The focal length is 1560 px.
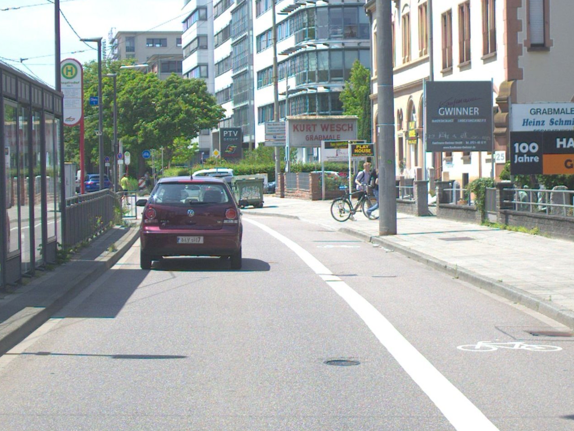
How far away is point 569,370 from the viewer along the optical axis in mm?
12365

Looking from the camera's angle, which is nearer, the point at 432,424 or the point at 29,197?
the point at 432,424

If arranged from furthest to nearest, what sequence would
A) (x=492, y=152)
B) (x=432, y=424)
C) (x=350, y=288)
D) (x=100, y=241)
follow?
1. (x=492, y=152)
2. (x=100, y=241)
3. (x=350, y=288)
4. (x=432, y=424)

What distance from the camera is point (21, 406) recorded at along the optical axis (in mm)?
10301

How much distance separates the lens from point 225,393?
11.1 m

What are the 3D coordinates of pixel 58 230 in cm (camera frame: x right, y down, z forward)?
(-321, 20, 2186)

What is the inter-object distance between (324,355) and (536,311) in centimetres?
500

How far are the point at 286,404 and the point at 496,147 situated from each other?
128 ft

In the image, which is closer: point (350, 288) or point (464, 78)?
point (350, 288)

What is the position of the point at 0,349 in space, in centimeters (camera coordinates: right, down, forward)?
(-237, 110, 1290)

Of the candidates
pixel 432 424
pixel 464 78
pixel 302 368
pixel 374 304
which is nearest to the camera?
pixel 432 424

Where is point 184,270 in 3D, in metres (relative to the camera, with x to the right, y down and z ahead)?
(-1.65, 0.87, 25.00)

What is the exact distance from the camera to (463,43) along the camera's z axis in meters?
57.9

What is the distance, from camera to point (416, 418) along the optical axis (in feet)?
32.8

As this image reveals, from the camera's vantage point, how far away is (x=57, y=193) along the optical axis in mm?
21847

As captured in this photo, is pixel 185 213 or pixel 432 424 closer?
pixel 432 424

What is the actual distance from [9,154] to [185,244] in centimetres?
606

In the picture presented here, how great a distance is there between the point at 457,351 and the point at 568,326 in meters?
2.74

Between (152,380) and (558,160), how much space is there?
25408mm

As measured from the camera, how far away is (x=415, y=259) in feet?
92.1

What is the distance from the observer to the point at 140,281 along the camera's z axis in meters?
22.3

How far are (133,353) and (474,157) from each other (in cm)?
4364

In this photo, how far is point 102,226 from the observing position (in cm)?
3004
